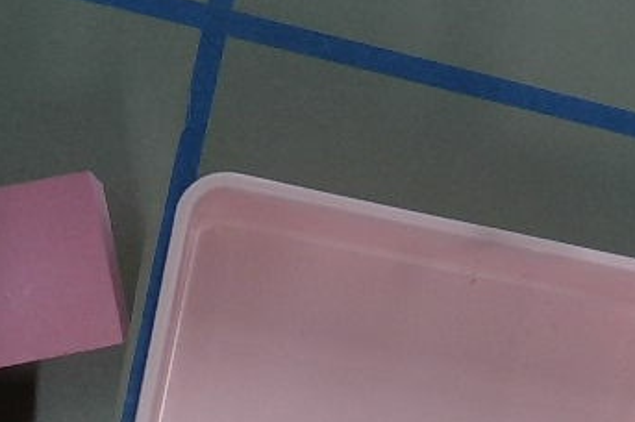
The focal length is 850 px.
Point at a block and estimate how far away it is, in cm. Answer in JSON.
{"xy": [23, 269], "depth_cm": 28.9}
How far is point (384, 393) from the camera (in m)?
0.366
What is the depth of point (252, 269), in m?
0.355
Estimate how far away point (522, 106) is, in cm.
36.3
